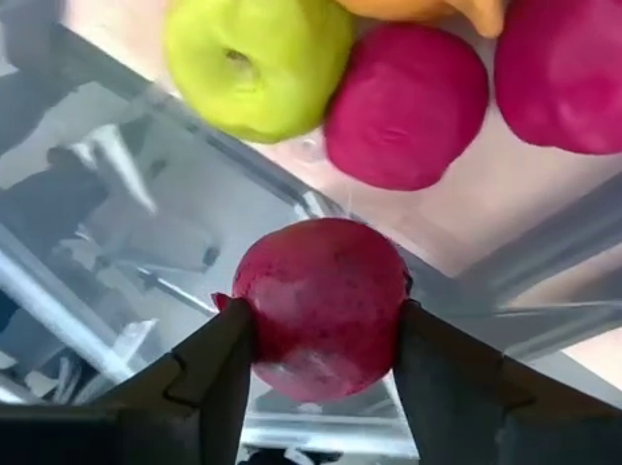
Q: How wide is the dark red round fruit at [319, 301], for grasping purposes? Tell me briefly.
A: The real width of the dark red round fruit at [319, 301] is roughly 36mm.
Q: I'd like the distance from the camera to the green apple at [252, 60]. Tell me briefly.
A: The green apple at [252, 60] appears at a camera distance of 143mm.
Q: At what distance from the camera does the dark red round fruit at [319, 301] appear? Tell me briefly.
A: From the viewpoint of this photo, the dark red round fruit at [319, 301] is 91mm away.
